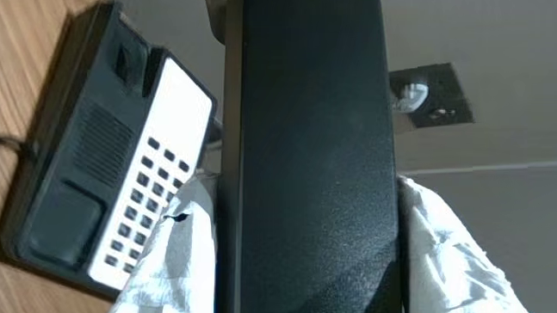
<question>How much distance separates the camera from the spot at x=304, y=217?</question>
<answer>99 millimeters</answer>
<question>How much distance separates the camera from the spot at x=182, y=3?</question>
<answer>617 millimeters</answer>
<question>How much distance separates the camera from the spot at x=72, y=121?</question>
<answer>412 millimeters</answer>
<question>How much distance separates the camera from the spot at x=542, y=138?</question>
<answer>892 millimeters</answer>
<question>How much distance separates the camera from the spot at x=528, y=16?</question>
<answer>624 millimeters</answer>
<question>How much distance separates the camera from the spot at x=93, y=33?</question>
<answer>436 millimeters</answer>
